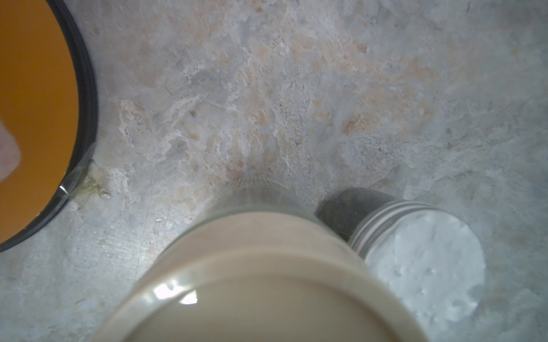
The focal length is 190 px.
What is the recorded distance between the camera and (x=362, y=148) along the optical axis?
0.17 m

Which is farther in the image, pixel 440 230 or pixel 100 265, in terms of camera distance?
pixel 100 265

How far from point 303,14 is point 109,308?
0.28 meters

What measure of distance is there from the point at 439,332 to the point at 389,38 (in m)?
0.21

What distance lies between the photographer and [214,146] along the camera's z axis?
6.30 inches

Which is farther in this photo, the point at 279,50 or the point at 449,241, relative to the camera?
the point at 279,50

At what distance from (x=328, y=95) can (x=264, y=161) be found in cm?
7.8

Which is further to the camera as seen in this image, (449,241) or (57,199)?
(57,199)

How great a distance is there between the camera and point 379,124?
174mm

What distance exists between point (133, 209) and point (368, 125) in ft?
0.70

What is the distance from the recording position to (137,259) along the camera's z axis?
0.16 metres

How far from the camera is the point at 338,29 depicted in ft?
0.54

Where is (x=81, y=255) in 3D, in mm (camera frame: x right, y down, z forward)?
(-147, 64, 156)

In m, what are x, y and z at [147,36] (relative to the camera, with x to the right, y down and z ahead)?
(-0.088, -0.097, 0.148)

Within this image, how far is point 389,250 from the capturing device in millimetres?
110

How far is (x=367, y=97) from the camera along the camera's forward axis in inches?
6.73

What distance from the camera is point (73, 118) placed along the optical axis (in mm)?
137
